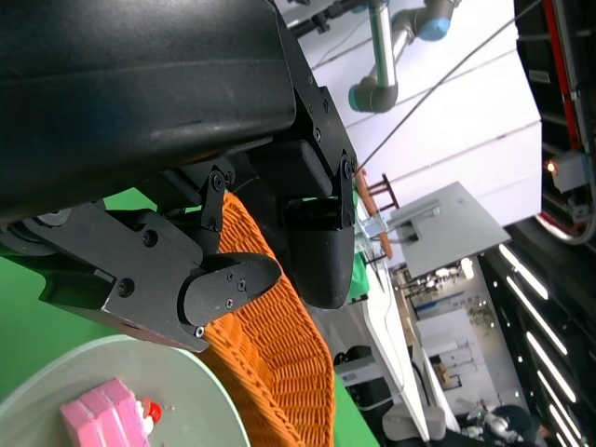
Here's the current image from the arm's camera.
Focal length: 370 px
How far away does pixel [484, 298] sit from the point where this was shot? (in cm) Answer: Looks like 459.6 cm.
the depth at pixel [229, 333]? (in cm) Answer: 43.7 cm from the camera.
distance from pixel [259, 413] to pixel [494, 305]? (in cm) Answer: Roughly 507.4 cm.
What is the distance between pixel [229, 333] and pixel [63, 419], measured point to point? (in cm) Answer: Looks like 23.7 cm.
what depth is pixel [487, 377] at
(in cm) Answer: It's roughly 480.1 cm from the lens.
Can you tell me whether pixel [334, 293] or pixel [494, 305] is closer to the camera? Answer: Should be pixel [334, 293].
